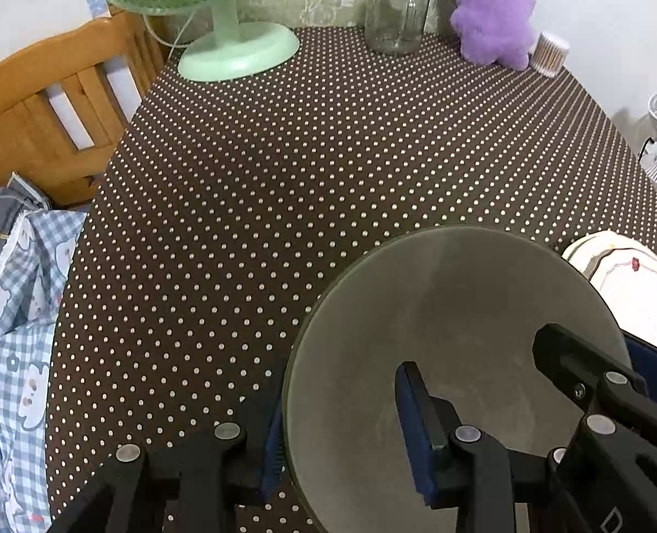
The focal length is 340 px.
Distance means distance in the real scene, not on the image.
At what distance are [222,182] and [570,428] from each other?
0.294 metres

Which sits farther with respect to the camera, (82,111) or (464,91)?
(82,111)

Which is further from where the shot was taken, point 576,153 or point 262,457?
point 576,153

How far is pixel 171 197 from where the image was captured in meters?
0.270

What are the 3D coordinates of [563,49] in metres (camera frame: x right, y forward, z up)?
(0.367, 0.354, 0.355)

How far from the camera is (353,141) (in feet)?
0.982

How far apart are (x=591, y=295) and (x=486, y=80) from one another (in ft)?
1.310

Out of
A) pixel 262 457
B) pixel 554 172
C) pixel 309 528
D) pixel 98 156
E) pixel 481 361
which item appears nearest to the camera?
pixel 262 457

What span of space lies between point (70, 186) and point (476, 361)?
922mm

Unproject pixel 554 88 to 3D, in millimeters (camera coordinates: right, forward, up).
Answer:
(355, 392, 291)

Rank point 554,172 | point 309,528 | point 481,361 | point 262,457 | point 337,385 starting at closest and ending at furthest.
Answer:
point 262,457 → point 337,385 → point 481,361 → point 309,528 → point 554,172

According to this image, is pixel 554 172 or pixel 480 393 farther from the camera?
pixel 554 172

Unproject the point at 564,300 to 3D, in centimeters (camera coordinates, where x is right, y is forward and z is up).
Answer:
(9.2, 10.7, -1.2)

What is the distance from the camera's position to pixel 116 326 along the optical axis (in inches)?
8.43

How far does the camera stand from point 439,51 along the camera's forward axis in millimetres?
410

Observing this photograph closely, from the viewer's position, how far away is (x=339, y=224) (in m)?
0.254

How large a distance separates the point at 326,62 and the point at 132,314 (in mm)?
370

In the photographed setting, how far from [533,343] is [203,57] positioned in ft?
1.552

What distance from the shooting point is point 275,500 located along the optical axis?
6.42 inches

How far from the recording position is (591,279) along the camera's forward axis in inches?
6.88

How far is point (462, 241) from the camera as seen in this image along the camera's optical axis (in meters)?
0.117

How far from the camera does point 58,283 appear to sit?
21.23 inches

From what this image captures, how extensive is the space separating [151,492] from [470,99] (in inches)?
17.33
